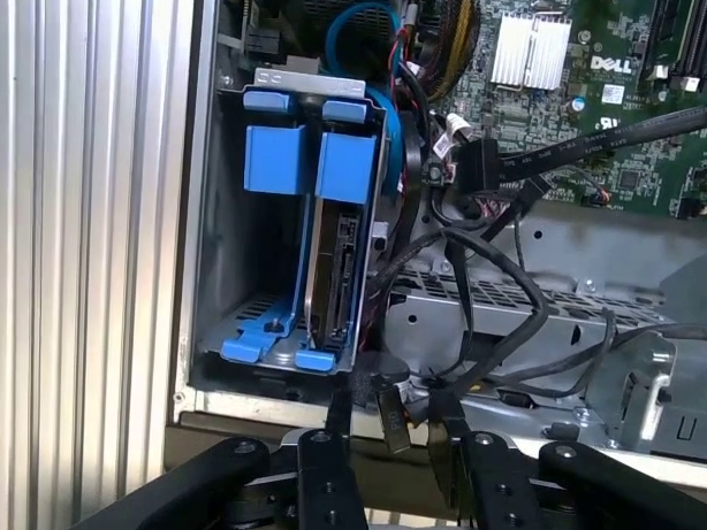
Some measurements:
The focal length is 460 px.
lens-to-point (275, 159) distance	183 millimetres.
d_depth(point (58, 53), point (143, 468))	119 millimetres.
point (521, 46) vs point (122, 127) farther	Point (122, 127).
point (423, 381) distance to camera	234 millimetres.
